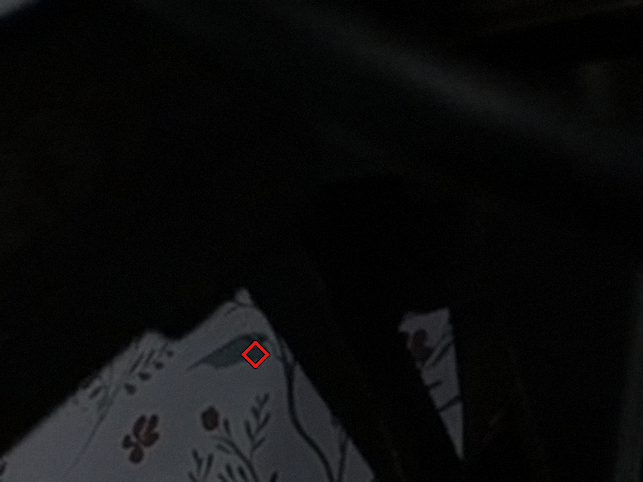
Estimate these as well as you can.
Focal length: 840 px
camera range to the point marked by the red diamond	10 in
